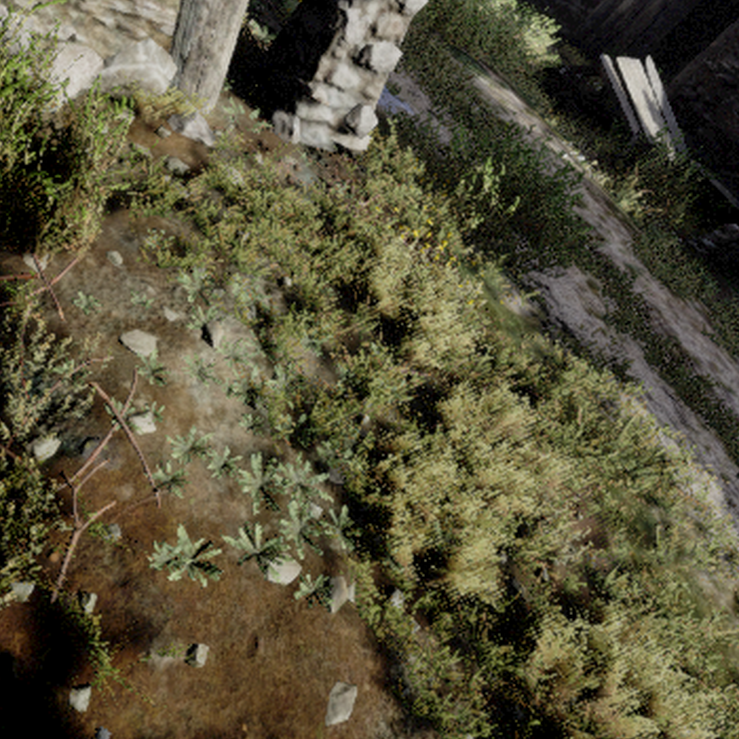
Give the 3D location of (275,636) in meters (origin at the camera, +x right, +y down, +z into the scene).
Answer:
(-0.35, 0.95, 2.44)

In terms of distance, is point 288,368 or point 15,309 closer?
point 15,309

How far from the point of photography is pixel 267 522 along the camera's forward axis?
271cm

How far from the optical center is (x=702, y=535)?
4.53 meters

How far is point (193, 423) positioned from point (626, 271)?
214 inches

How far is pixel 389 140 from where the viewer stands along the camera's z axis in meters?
5.47

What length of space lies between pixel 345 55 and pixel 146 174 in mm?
1809

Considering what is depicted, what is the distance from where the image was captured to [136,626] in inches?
85.8

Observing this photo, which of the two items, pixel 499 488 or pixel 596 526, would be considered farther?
pixel 596 526

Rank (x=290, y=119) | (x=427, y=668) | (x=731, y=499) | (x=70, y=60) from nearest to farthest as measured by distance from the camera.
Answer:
(x=427, y=668) < (x=70, y=60) < (x=290, y=119) < (x=731, y=499)

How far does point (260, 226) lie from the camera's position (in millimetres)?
3792

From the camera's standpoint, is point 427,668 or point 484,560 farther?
point 484,560

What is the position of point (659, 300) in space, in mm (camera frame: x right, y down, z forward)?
(2773, -685, 6983)

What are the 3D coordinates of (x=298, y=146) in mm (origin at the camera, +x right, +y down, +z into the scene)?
(-525, -1611, 4776)

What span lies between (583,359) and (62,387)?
355 centimetres

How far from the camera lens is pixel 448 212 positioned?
215 inches

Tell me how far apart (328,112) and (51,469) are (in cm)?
344

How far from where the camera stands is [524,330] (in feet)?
16.3

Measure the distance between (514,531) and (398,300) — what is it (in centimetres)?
143

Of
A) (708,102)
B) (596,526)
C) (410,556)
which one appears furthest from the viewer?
(708,102)

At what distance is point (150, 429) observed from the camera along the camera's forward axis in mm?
2610

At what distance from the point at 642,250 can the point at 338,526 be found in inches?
230

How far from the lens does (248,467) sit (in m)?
2.82
